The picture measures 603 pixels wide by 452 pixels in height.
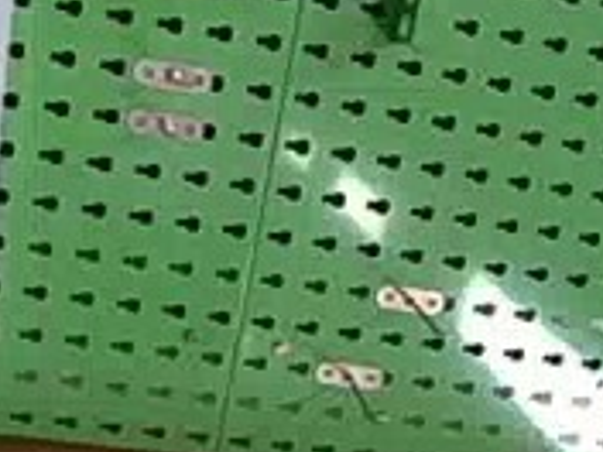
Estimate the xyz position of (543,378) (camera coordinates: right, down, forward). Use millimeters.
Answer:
(269, 172, 865)

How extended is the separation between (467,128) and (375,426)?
0.342 meters

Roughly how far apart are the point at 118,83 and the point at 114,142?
0.056 metres

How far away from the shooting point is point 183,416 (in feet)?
2.606

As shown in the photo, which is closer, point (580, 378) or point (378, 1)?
point (378, 1)

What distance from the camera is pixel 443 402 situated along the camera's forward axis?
84.8 centimetres

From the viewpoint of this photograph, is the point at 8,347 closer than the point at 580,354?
Yes

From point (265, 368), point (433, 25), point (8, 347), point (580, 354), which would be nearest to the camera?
point (433, 25)

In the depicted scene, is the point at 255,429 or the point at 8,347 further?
the point at 255,429

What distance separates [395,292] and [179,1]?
37.3 centimetres

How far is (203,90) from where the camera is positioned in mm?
709

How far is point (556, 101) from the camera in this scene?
0.782 meters

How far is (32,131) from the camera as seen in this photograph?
0.691 metres

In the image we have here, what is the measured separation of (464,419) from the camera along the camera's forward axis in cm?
85.9

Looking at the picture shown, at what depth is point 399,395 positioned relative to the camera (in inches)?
32.90

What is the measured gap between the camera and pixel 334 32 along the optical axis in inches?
28.35

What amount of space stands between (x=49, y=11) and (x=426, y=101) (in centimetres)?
37.6

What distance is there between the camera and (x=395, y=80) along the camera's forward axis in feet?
2.439

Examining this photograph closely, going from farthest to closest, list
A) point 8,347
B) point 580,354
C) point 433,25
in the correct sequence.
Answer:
1. point 580,354
2. point 8,347
3. point 433,25

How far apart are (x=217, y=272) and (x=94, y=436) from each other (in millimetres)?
225

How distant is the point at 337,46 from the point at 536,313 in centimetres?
37.3

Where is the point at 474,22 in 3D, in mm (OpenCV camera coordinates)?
(171, -204, 755)

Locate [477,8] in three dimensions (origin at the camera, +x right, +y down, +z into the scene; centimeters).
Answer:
(17.3, -21.7, 75.0)
